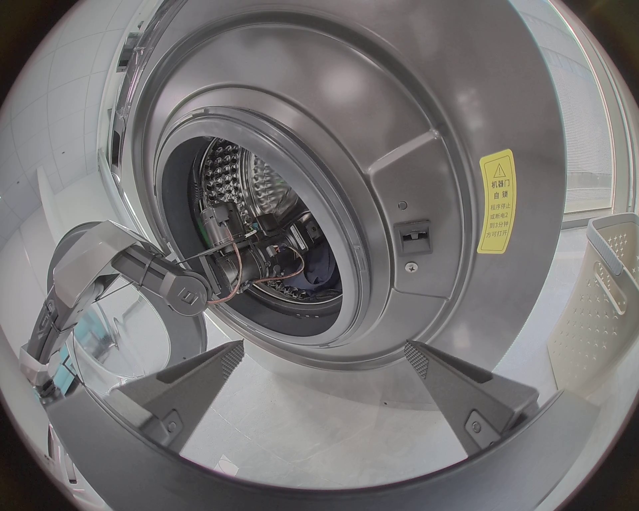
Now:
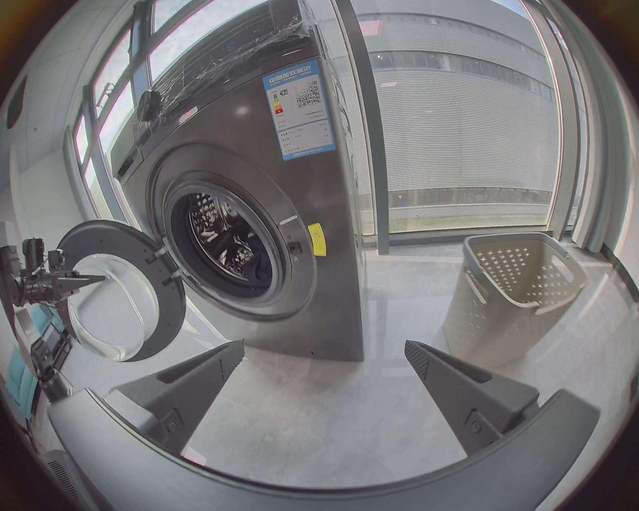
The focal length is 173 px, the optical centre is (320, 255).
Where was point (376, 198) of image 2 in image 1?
hidden
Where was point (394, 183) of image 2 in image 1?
hidden
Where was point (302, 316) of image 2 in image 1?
[388, 369]
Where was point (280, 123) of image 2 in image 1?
out of view
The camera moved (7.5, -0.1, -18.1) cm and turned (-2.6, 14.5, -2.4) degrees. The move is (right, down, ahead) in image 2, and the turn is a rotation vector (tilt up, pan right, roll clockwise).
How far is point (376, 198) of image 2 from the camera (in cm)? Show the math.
Same point in image 1: hidden, so can't triangulate
Depth by eye ≈ 81.2 cm
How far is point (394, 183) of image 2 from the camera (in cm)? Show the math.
Same point in image 1: hidden, so can't triangulate
Depth by eye ≈ 85.5 cm
